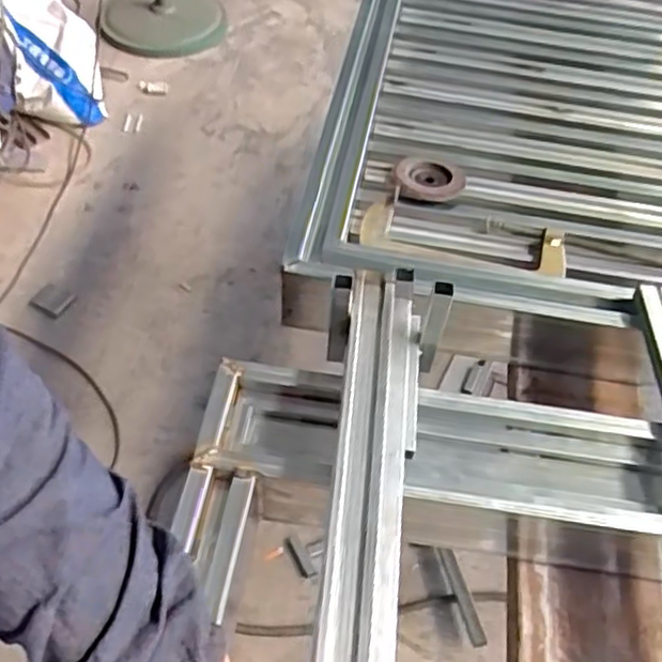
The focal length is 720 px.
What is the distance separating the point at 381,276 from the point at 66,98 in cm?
156.2

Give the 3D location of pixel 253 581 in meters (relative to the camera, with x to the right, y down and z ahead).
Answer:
(-0.141, 0.461, 1.308)

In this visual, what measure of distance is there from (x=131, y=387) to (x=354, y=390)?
3.385ft

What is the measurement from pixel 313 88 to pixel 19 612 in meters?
1.922

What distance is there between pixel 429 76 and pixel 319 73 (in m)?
1.131

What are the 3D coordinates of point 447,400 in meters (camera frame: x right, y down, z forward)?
(0.112, 0.067, 0.683)

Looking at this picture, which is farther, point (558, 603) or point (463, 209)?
point (463, 209)

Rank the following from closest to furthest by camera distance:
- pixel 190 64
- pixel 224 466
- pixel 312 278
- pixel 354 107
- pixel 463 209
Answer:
pixel 224 466 → pixel 312 278 → pixel 463 209 → pixel 354 107 → pixel 190 64

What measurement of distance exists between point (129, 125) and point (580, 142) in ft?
4.625

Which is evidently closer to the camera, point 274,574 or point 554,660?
point 554,660

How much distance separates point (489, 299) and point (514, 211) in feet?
0.648

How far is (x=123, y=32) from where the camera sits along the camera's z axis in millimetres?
2324

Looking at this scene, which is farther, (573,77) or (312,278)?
(573,77)

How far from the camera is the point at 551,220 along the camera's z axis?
89.0cm

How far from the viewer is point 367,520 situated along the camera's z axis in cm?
57.7

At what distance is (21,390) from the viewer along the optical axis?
363mm

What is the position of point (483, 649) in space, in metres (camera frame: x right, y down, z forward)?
(0.272, 0.565, 1.240)

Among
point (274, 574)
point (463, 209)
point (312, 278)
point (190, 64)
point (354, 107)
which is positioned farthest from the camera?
point (190, 64)

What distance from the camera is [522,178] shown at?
93.8 centimetres

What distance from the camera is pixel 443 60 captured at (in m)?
1.077

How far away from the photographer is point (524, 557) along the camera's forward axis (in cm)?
68.1

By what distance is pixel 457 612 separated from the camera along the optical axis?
1.280 m

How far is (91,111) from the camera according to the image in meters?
1.963
